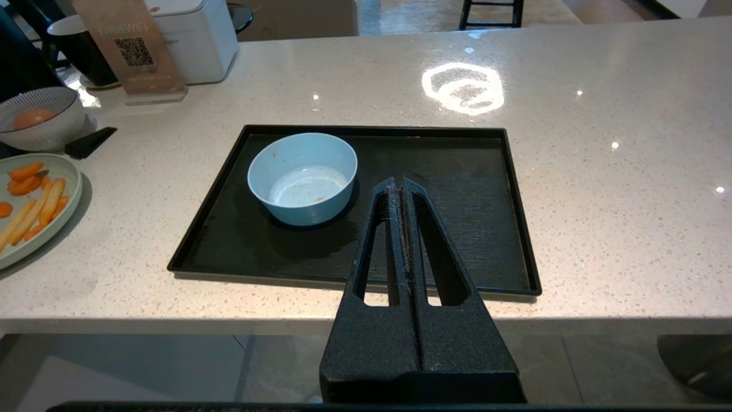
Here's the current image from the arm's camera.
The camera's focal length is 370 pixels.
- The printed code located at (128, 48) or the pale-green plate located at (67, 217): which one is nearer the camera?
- the pale-green plate
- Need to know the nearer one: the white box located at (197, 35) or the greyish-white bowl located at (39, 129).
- the greyish-white bowl
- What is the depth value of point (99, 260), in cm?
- 41 cm
